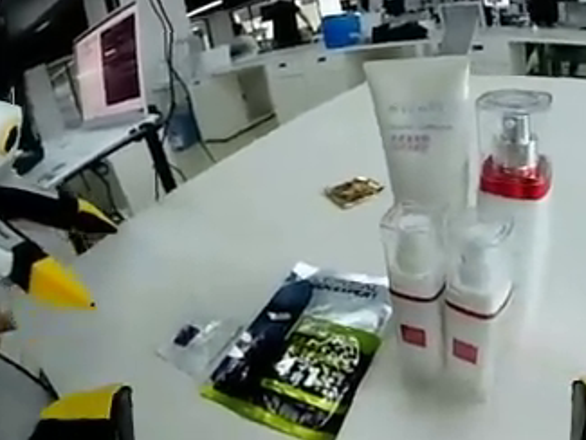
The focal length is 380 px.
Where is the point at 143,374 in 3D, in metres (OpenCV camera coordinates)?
(-0.136, 0.133, 0.300)

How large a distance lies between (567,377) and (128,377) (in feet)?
1.13

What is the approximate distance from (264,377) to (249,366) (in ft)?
0.06

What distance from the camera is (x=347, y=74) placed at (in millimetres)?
2616

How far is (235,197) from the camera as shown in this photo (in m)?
0.59

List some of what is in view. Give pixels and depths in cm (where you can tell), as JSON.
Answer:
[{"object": "monitor", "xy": [116, 62], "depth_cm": 69.8}, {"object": "clear-capped red-collared pump bottle", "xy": [514, 175]}]

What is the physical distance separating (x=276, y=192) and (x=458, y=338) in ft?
1.36

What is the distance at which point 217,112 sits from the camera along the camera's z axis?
3733mm

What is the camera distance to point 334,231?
1.383 feet

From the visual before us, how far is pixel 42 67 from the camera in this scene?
13.102 feet

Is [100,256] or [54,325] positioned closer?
[54,325]

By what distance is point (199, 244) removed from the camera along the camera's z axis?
1.577ft

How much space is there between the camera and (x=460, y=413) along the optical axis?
7.62 inches

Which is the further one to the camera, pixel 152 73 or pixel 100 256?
pixel 152 73

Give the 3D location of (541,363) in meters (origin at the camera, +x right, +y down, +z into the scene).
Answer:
(0.161, 0.097, 0.200)

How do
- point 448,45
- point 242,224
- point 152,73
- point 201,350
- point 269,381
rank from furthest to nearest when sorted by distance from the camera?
point 152,73 → point 448,45 → point 242,224 → point 201,350 → point 269,381

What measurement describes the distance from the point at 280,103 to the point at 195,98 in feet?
3.55

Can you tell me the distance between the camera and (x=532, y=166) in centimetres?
16.2
